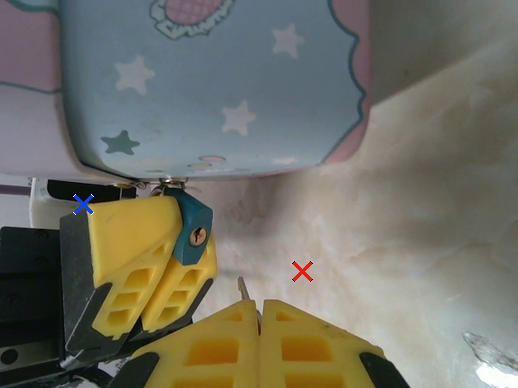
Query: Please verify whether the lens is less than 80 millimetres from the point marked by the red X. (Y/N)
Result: N
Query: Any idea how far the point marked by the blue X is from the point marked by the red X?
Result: 132 millimetres
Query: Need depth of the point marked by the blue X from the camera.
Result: 185 millimetres
